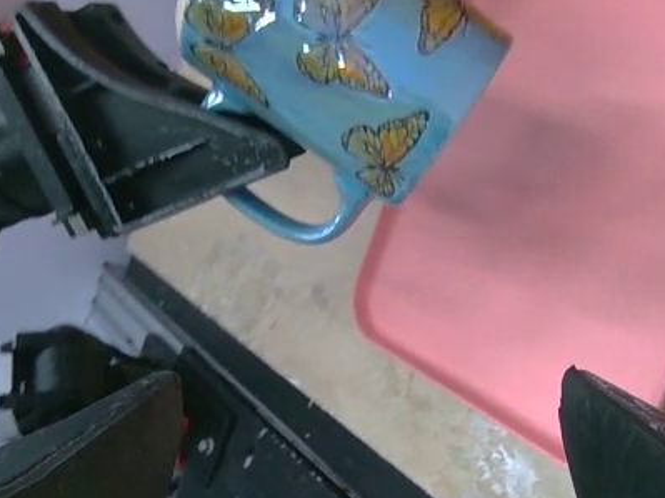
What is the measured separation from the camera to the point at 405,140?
0.255 metres

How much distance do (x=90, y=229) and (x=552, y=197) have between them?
9.01 inches

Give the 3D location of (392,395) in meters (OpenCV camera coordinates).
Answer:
(0.038, 0.093, 0.409)

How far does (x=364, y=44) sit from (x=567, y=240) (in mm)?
156

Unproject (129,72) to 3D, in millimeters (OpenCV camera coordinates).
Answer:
(-90, -78, 304)

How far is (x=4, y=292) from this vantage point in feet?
2.555

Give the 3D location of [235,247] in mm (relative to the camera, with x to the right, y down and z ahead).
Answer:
(-87, -1, 605)

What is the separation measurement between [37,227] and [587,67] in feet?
2.129

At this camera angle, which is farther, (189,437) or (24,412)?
(189,437)

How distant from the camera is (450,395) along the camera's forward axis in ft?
1.216

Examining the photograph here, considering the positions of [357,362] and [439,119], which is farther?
[357,362]

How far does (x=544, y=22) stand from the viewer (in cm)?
37.6

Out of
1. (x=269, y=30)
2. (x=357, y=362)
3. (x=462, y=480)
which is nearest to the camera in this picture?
(x=269, y=30)

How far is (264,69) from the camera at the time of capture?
0.256 m

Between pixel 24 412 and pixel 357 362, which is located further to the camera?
pixel 24 412

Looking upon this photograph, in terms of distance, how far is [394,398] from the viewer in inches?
16.03

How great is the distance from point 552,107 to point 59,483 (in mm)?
329

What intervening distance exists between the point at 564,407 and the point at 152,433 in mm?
87

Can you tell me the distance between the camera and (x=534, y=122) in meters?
0.366

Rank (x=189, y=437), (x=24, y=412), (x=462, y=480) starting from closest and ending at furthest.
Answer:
(x=462, y=480), (x=24, y=412), (x=189, y=437)

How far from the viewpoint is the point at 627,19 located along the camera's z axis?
33.4cm

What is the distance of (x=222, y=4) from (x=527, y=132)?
0.195 metres

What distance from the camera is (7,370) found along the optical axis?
51.0cm
